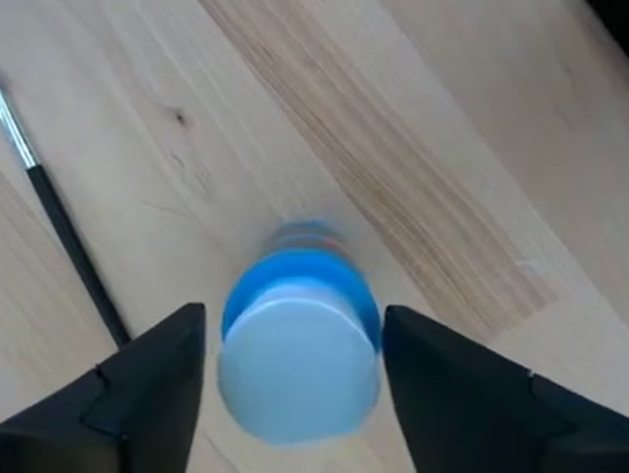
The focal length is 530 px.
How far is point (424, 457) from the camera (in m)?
0.086
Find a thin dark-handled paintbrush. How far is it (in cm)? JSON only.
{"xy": [56, 212], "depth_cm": 19.0}
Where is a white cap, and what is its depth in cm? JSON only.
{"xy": [299, 379], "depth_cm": 8.7}
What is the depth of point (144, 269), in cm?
19.2
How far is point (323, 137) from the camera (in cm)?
17.9
